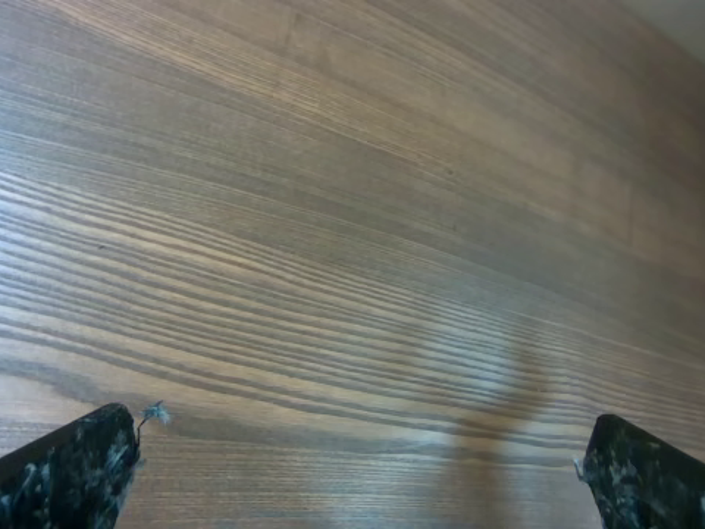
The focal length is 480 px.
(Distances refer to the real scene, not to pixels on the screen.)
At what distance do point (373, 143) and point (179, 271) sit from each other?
21.0 centimetres

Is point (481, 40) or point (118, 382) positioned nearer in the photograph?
point (118, 382)

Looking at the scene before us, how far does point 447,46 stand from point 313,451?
16.79 inches

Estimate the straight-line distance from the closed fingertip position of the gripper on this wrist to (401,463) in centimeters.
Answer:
33.3

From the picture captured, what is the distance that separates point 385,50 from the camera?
1.545ft

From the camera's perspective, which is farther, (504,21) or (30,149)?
(504,21)

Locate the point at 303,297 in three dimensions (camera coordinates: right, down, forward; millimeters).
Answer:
(-39, 27, 386)

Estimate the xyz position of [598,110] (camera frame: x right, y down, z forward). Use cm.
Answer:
(32.2, -20.1, 61.0)

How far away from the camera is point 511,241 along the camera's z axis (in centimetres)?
49.9

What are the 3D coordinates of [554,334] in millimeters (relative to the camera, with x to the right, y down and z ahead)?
(216, 75, 502)

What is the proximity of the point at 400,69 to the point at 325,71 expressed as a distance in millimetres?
84

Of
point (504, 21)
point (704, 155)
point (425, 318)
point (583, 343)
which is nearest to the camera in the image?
point (425, 318)

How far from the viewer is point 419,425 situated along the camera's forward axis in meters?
0.411

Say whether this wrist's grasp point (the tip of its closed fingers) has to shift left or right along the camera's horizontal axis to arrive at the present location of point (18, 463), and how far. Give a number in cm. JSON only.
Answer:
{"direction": "left", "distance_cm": 4.9}

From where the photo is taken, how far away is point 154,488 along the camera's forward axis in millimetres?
317

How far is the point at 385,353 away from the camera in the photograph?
41.0cm

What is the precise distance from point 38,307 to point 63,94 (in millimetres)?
149

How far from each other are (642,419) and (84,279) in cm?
58.7

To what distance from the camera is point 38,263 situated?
0.312 m

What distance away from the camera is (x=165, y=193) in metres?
0.354

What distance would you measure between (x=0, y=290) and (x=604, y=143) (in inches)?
25.43

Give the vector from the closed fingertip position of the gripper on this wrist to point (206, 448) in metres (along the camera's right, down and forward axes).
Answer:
(-0.104, 0.095, 0.240)

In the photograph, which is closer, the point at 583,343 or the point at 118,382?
the point at 118,382

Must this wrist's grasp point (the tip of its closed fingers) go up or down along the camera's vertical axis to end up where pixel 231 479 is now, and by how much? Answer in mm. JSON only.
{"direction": "down", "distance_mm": 118}

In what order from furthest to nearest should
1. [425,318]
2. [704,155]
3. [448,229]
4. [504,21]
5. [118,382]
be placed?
[704,155], [504,21], [448,229], [425,318], [118,382]

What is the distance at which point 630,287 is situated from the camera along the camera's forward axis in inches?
22.61

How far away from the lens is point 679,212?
0.651 metres
